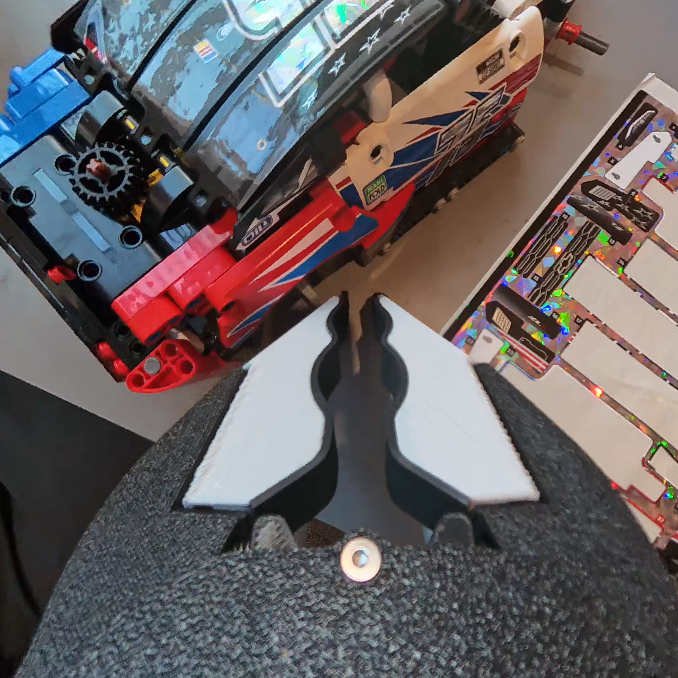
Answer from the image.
Order the surface at 189,502 and the surface at 594,444 by distance to the camera: which is closest?
Answer: the surface at 189,502
Order the surface at 332,76 and the surface at 234,505 by distance to the camera: which is closest?
Answer: the surface at 234,505
Order the surface at 36,167 and the surface at 462,165 by distance to the camera: which is closest?
Answer: the surface at 36,167
Compute the depth of the surface at 236,237 in camera coordinates. Report lengths in inches.
Answer: 4 in
Please estimate how far the surface at 189,502 lies from the surface at 462,165. Report lengths in inches.
Answer: 6 in
Estimate the true distance between the surface at 36,167 and the surface at 594,444. Report lengths in inches.
Answer: 9 in
I need the actual distance from the surface at 236,237 to the surface at 234,505, not the on-screen one. Report lengths in inches.
Answer: 3 in
